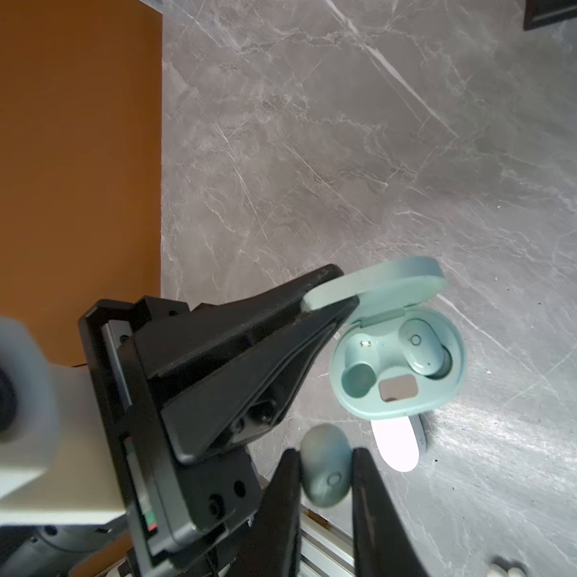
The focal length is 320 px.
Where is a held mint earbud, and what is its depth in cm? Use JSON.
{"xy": [325, 464], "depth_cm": 8.5}
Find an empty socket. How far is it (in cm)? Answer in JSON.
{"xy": [358, 380], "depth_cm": 14.2}
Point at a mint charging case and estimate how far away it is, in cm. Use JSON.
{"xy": [397, 399], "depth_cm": 13.3}
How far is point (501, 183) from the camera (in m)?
0.249
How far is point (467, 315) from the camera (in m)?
0.267
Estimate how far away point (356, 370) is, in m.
0.144
